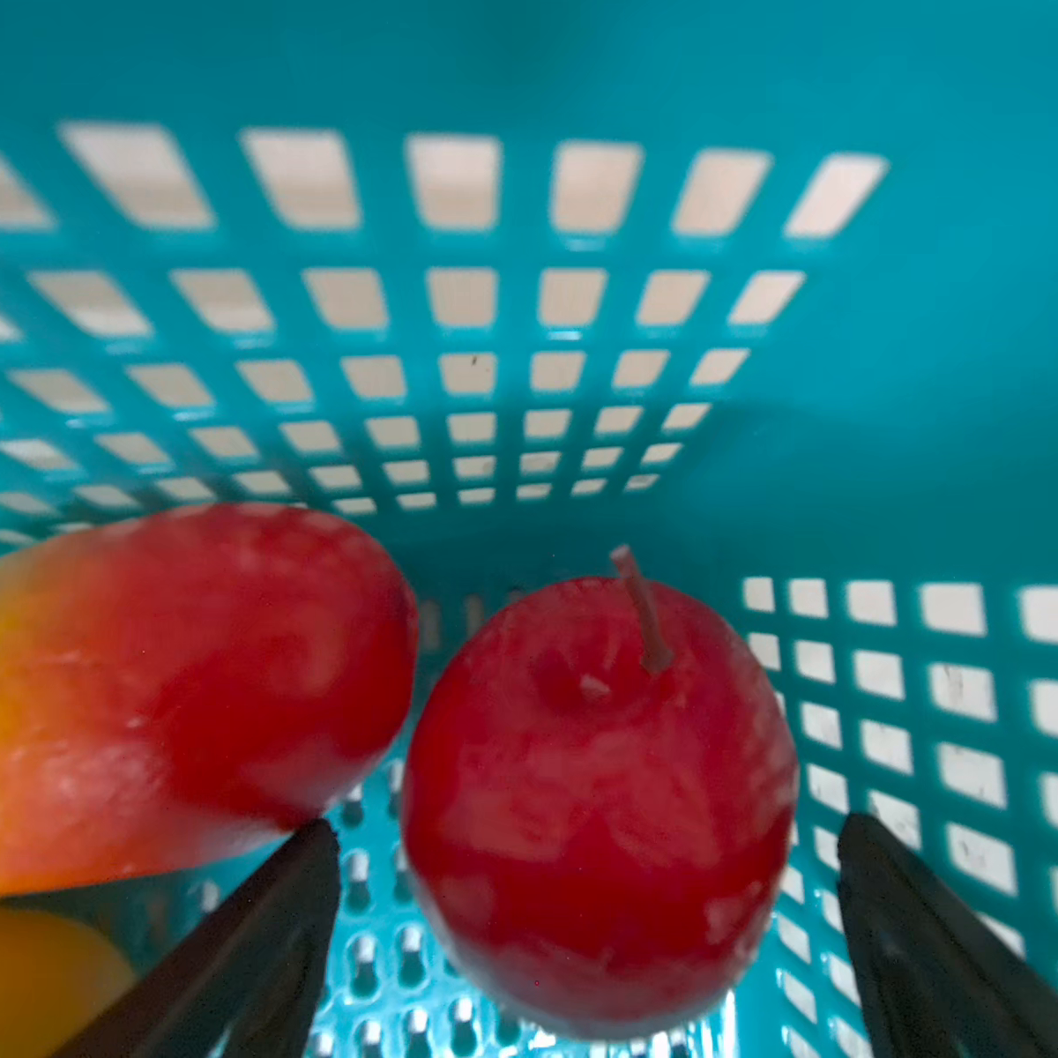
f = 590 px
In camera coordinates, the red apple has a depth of 0.081 m.
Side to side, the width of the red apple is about 0.057 m.
